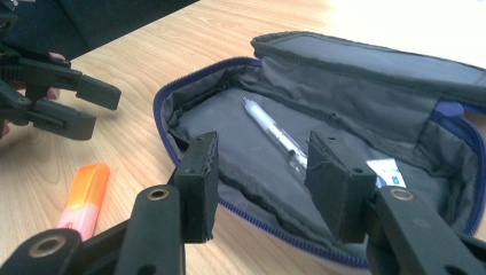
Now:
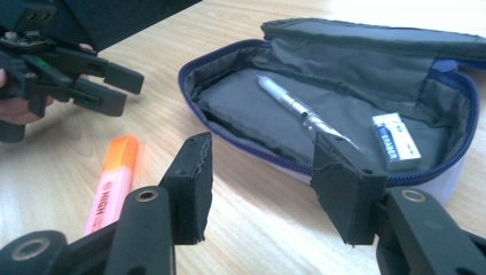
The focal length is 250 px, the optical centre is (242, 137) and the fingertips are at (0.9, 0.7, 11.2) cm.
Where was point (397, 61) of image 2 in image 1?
[396, 97]
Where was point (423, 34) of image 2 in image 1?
[426, 65]
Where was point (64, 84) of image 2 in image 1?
[21, 106]
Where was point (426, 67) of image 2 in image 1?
[429, 107]
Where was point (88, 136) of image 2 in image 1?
[58, 157]
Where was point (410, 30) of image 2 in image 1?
[412, 56]
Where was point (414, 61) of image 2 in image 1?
[415, 99]
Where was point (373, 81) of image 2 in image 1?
[369, 116]
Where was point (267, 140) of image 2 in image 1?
[248, 182]
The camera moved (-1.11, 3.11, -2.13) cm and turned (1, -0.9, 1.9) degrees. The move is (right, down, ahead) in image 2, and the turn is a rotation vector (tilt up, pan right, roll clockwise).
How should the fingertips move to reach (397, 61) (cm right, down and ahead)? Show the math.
Match in image 1: (396, 97)
Lens distortion: small
Without the rotation = (396, 97) rotated by (-1, 0.9, -1.9) degrees = (400, 96)
Disparity in y = 96 - 61 = 35 px
Pixels from centre = 96 - 137 = -41 px
Depth = (focal length * move down - pixels from centre * move ahead) / disparity = (250 * 3.11 - (-41) * (-2.13)) / 35 = (777.5 - 87.33) / 35 = 690.17 / 35 = 19.7 cm
Right of the camera = (x - centre x) * depth / focal length = (397 - 242) * 19.7 / 250 = 12.2 cm
Down from the camera = (y - centre y) * depth / focal length = (61 - 137) * 19.7 / 250 = -6.0 cm
From the fingertips = (right, down, depth) - fingertips = (12.2, -6.0, 19.7) - (0.9, 0.7, 11.2) = (11.3, -6.7, 8.5) cm
Is that point where the fingertips would close? no
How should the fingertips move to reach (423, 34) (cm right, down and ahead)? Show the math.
Match in image 1: (426, 65)
Lens distortion: small
Without the rotation = (426, 65) rotated by (-1, 0.9, -1.9) degrees = (429, 63)
Disparity in y = 63 - 34 = 29 px
Pixels from centre = 63 - 137 = -74 px
Depth = (focal length * move down - pixels from centre * move ahead) / disparity = (250 * 3.11 - (-74) * (-2.13)) / 29 = (777.5 - 157.62) / 29 = 619.88 / 29 = 21.4 cm
Right of the camera ~ 15.7 cm
Down from the camera ~ -8.9 cm
From the fingertips = (right, down, depth) - fingertips = (15.7, -8.9, 21.4) - (0.9, 0.7, 11.2) = (14.8, -9.6, 10.2) cm
Is that point where the fingertips would close? no
